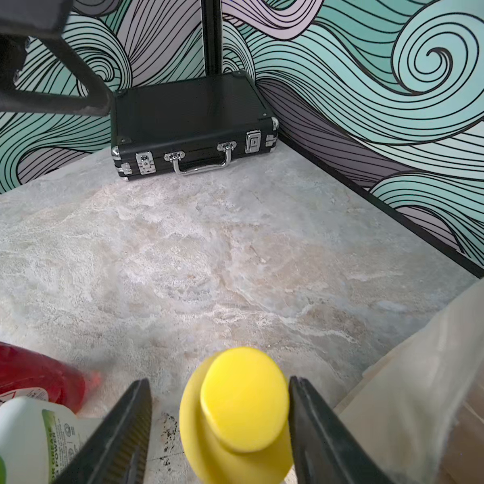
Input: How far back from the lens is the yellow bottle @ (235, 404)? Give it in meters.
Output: around 0.078 m
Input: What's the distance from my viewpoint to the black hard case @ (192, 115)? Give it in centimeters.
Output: around 50.8 cm
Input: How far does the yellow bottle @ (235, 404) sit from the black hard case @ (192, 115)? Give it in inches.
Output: around 19.9 in
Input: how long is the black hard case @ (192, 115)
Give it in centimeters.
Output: around 29.4 cm
